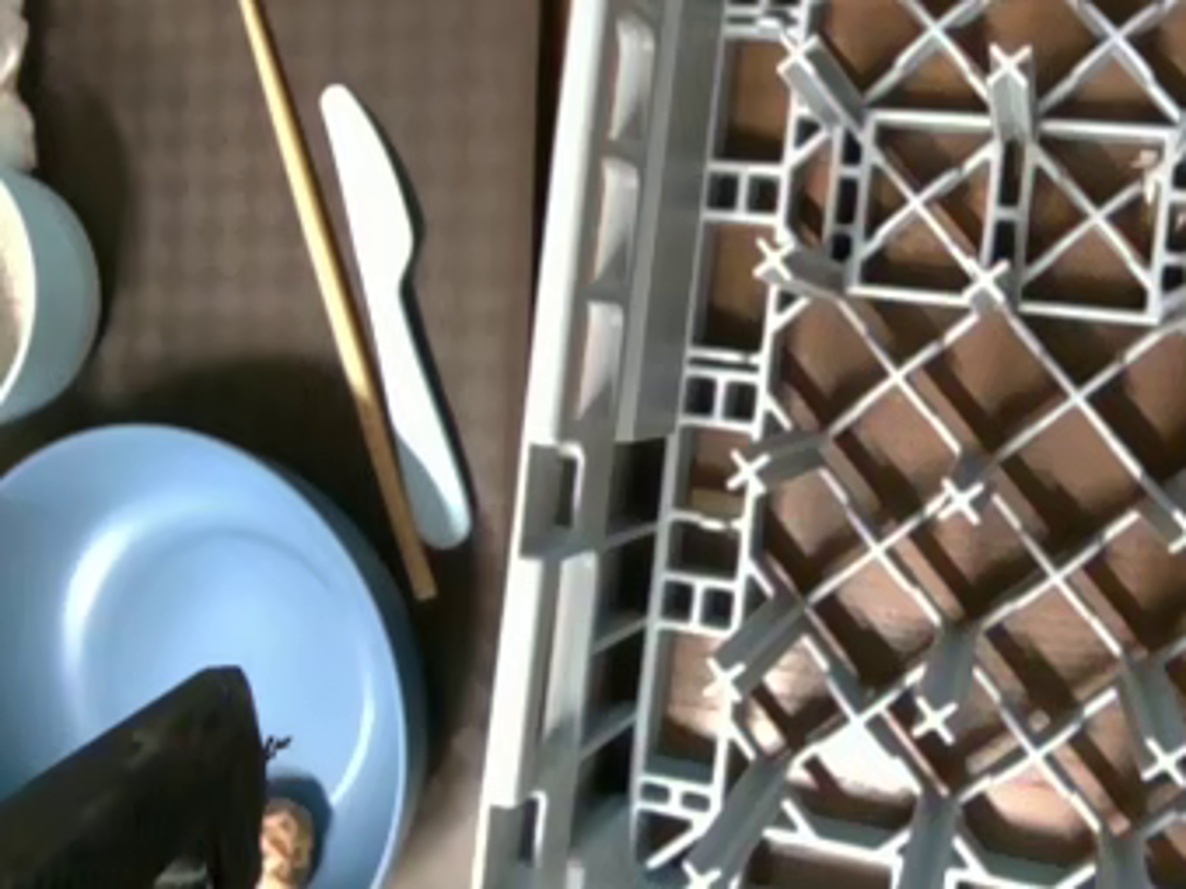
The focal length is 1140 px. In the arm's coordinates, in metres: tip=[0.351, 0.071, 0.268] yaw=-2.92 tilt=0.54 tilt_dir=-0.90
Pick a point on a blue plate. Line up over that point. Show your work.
Blue plate: at (155, 561)
Going straight down, the gripper lands at: (961, 503)
Gap right in the picture ~ -0.302 m
Gap up in the picture ~ -0.029 m
Picture right, in the arm's axes = (cos(yaw), sin(yaw)) = (cos(-2.92), sin(-2.92)) = (-0.976, -0.220)
Picture up, in the arm's axes = (-sin(yaw), cos(yaw)) = (0.220, -0.976)
Move = gap right * picture right + gap up * picture up = -0.302 * (-0.976, -0.220) + (-0.029) * (0.220, -0.976) = (0.288, 0.095) m
New position = tip + move = (0.351, 0.071) + (0.288, 0.095) = (0.639, 0.166) m
Distance to move = sqrt(0.288**2 + 0.095**2) = 0.303 m
Already lined up (within 0.02 m)? 0.303 >= 0.02, so no
